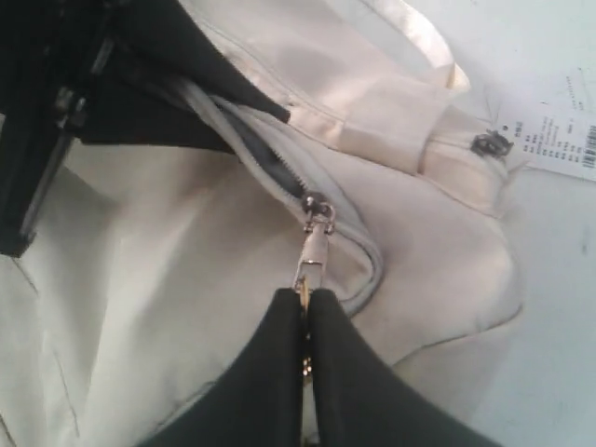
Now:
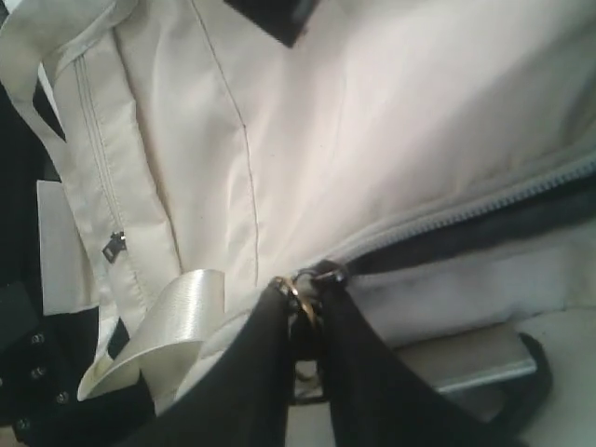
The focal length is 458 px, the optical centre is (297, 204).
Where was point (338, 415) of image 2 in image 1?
on the gripper
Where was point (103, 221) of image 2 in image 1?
out of view
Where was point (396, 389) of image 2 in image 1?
on the gripper
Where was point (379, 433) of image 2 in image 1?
on the gripper
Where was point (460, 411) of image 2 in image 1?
on the gripper
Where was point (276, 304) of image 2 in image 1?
on the gripper
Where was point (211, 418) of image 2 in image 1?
on the gripper
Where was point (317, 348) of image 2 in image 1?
on the gripper
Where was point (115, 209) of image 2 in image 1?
out of view
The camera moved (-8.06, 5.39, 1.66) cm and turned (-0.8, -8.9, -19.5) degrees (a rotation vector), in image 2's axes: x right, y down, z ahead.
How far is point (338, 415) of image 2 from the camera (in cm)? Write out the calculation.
Match in image 1: it moves with the camera, so can't triangulate
Depth by eye ≈ 9.2 cm
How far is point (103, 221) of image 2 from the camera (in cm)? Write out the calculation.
Match in image 1: out of view, so can't triangulate
Depth by eye ≈ 32.1 cm
